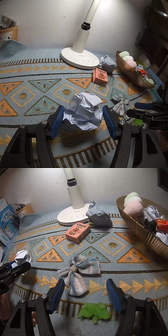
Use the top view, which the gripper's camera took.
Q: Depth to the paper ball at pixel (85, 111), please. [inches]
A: 3.8 in.
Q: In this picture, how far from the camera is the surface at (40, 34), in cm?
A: 25.2 cm.
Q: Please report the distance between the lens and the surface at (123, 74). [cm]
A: 34.8 cm.
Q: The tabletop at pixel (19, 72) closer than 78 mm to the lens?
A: No.
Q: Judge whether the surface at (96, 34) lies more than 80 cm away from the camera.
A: No.
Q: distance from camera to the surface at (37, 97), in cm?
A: 14.0 cm.
